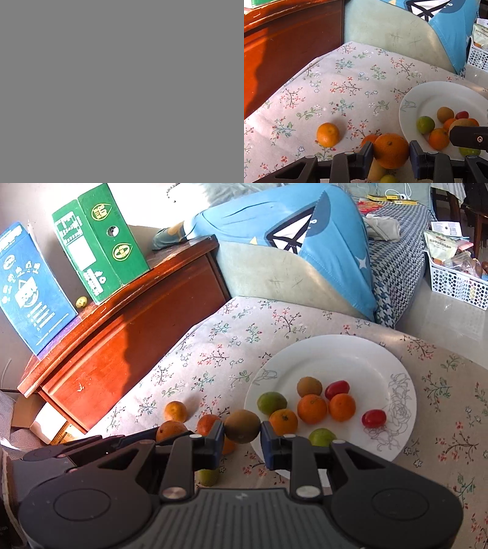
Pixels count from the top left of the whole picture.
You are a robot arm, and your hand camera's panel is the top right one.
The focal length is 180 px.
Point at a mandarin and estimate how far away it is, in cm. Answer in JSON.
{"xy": [328, 134], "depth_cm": 22.9}
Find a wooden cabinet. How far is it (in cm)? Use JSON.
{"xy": [272, 44], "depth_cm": 26.2}
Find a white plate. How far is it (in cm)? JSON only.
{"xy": [440, 92], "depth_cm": 34.8}
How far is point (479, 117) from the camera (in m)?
0.319
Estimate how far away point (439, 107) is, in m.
0.324
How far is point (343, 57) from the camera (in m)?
0.412
